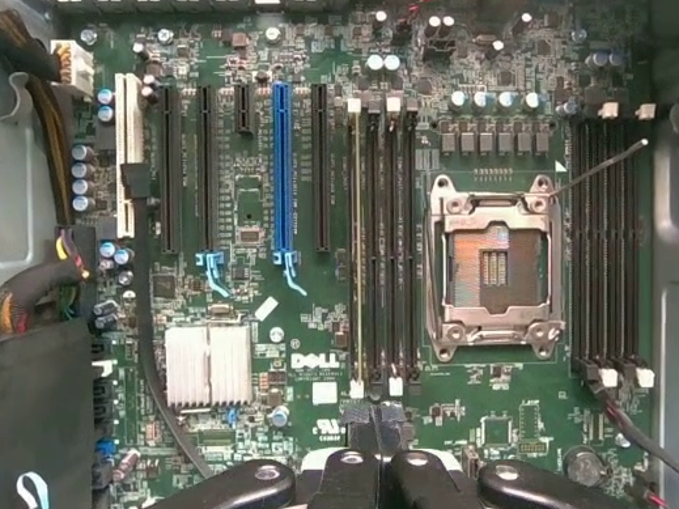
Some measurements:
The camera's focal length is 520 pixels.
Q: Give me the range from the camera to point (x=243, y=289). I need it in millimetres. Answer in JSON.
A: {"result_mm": 284}
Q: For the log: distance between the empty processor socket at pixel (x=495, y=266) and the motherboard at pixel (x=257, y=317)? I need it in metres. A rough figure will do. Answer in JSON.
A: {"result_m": 0.13}
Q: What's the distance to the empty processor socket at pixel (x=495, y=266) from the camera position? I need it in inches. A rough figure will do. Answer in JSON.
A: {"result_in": 11}
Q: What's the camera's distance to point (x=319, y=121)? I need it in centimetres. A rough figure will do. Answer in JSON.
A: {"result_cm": 28}
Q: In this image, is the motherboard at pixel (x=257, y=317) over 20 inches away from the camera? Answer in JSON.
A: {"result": false}
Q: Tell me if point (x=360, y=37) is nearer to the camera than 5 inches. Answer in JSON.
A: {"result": false}
